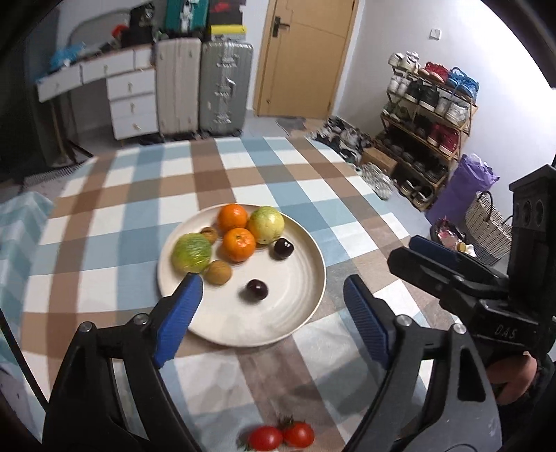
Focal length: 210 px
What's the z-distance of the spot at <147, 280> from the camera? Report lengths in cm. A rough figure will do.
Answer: 26
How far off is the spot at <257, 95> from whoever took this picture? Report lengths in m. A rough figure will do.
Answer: 2.15
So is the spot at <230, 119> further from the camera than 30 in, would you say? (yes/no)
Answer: yes
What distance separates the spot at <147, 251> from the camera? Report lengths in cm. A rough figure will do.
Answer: 29
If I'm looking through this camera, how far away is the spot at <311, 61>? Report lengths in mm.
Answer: 1987
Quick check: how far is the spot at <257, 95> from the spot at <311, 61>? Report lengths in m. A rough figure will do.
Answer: 0.78
